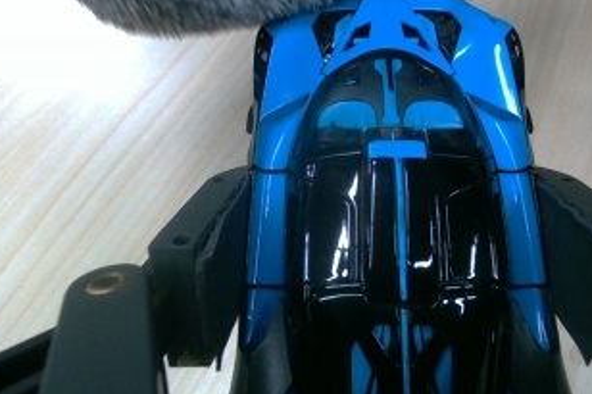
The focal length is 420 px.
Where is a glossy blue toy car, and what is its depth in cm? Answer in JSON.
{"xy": [396, 268], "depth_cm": 6.9}
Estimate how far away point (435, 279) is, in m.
0.071
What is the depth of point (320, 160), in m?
0.083
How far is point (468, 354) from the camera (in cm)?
6.9
